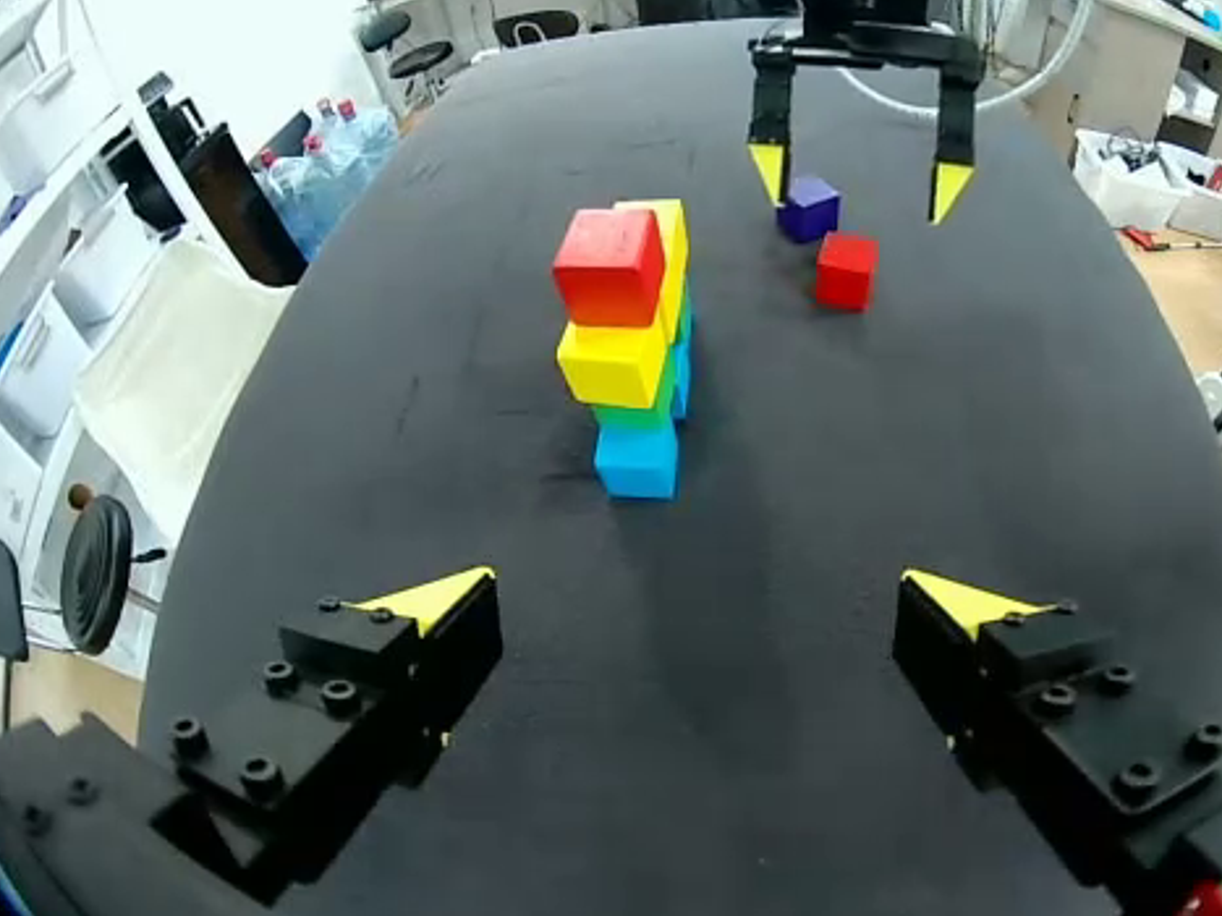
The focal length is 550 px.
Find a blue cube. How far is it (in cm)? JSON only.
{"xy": [631, 456], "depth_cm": 23.0}
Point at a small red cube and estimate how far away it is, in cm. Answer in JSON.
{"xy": [846, 260], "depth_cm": 29.0}
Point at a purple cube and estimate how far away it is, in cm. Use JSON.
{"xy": [807, 215], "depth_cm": 32.8}
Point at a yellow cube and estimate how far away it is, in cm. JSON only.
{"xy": [613, 365], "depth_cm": 18.8}
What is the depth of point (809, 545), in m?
0.23
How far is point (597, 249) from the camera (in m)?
0.18
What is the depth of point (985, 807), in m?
0.15
